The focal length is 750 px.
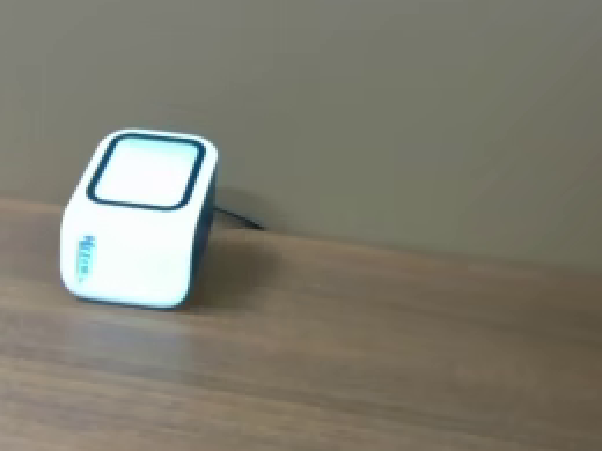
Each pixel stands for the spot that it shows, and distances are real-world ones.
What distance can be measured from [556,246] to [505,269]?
0.155ft

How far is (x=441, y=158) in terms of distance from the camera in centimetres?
60.2

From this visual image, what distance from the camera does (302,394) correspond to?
1.419ft

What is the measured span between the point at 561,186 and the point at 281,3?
26.2cm

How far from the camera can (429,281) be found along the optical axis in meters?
0.581

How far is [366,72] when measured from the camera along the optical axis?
0.584 m

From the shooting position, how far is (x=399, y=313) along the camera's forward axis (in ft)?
1.740

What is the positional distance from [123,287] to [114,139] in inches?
4.82

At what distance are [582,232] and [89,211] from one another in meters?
0.386

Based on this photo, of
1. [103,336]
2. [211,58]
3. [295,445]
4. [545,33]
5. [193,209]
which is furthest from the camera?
[211,58]

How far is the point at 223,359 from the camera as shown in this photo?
459mm

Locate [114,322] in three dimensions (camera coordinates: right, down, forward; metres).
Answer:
(-0.121, 0.064, 0.490)

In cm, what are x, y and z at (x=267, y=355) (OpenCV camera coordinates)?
(-2.1, 8.1, 46.9)

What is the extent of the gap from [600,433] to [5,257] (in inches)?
16.78

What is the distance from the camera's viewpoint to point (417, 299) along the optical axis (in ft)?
1.809

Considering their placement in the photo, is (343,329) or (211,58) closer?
(343,329)

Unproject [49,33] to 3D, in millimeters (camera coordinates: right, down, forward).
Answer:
(-200, -153, 607)

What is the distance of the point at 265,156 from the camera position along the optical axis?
622 millimetres

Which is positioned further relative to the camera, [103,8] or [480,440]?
[103,8]

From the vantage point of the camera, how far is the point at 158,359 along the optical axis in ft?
1.489

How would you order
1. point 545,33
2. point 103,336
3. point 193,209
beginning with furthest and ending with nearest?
1. point 545,33
2. point 193,209
3. point 103,336

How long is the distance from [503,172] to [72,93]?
1.167 feet

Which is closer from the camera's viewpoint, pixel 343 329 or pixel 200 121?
pixel 343 329
